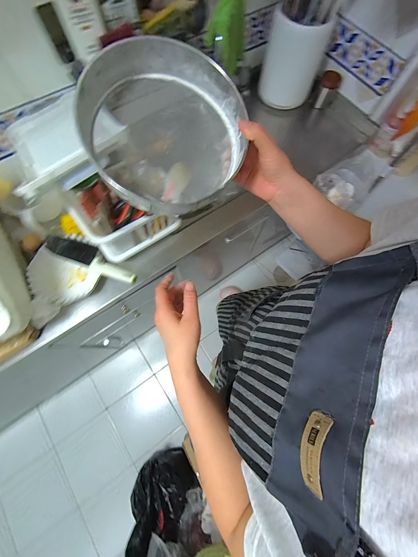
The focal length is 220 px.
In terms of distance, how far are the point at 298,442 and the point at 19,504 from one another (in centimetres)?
170.4

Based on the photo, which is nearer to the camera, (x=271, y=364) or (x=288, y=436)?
(x=288, y=436)

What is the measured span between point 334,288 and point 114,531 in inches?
61.56

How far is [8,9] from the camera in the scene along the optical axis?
456 millimetres

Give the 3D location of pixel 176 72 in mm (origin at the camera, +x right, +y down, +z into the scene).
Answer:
(-45, -287, 309)

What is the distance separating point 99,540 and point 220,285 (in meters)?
1.397

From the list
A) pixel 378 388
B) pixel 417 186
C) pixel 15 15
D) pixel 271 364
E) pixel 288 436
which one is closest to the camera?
pixel 378 388

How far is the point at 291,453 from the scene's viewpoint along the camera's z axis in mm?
193

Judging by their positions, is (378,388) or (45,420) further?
(45,420)

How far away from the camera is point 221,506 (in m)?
0.281

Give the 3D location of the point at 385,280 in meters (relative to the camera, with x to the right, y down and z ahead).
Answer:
(0.157, 0.002, 0.197)

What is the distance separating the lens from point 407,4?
0.659 metres

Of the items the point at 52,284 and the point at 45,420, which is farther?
the point at 45,420

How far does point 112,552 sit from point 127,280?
1372mm

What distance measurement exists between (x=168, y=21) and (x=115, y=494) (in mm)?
1816

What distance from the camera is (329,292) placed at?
23.6cm

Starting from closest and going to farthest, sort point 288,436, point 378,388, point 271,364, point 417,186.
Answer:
point 378,388
point 288,436
point 271,364
point 417,186

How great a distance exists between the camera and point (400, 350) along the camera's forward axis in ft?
0.544

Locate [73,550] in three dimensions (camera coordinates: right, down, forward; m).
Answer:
(-0.655, 1.312, 1.071)

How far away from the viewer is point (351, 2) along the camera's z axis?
67.1cm

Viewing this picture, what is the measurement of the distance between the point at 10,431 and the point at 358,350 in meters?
1.742

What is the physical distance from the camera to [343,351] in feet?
0.649

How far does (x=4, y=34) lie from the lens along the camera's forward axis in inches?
18.79
